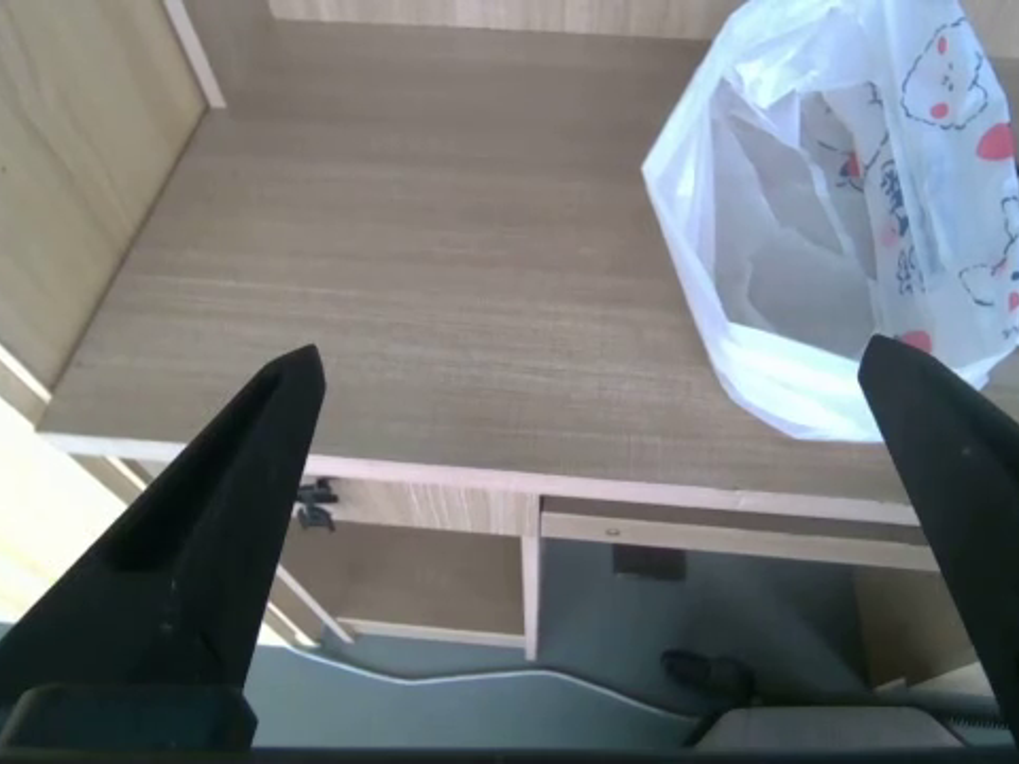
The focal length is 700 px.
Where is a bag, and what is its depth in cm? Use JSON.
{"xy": [828, 168], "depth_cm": 54.4}
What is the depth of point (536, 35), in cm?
65.9
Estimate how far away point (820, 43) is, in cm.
52.3
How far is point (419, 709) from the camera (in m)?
1.002
